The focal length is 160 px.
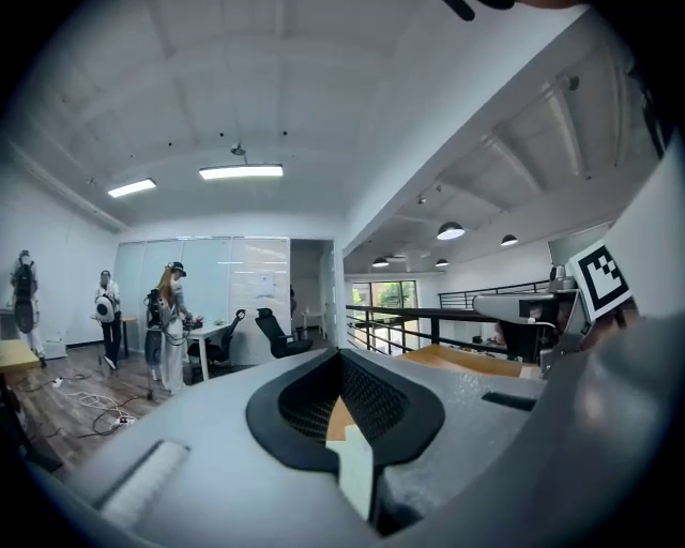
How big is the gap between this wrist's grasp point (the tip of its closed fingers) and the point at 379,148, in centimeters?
241.2

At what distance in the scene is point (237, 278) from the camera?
102.38 inches

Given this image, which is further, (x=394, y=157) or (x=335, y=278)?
(x=335, y=278)

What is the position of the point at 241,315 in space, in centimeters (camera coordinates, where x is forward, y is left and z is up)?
(231.0, 156.6, -70.9)

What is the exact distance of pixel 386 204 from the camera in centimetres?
169.5

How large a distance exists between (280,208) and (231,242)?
1.172 metres

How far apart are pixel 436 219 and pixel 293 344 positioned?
5.183m

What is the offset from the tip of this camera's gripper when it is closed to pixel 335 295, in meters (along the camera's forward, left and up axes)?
(2.998, 0.077, -0.431)

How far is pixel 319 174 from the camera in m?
3.003

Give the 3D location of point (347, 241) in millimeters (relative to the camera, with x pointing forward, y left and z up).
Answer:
(3049, -158, 572)

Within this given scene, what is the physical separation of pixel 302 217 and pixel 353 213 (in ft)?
3.520

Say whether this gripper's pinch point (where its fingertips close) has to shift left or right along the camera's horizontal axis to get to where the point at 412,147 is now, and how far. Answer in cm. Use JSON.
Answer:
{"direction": "right", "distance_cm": 66.1}

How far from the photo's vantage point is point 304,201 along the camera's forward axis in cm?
318.7

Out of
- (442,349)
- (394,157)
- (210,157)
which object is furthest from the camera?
(210,157)

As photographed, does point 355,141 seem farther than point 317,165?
No

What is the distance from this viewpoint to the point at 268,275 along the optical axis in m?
2.790

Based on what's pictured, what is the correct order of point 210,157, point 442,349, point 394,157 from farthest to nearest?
1. point 210,157
2. point 394,157
3. point 442,349

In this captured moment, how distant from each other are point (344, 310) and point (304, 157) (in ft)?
9.746

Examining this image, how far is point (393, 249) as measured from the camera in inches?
252.79

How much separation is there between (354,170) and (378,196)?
118.5 cm

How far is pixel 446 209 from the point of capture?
155.23 inches

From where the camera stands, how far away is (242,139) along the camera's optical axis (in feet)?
6.382

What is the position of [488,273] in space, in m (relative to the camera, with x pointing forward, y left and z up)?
(4.623, -5.433, -0.086)

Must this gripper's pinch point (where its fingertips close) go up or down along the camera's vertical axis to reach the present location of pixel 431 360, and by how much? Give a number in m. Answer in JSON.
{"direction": "down", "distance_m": 0.425}

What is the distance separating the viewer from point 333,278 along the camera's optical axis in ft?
10.739

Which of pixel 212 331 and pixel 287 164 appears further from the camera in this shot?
pixel 287 164

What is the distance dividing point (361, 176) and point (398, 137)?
106.5 cm
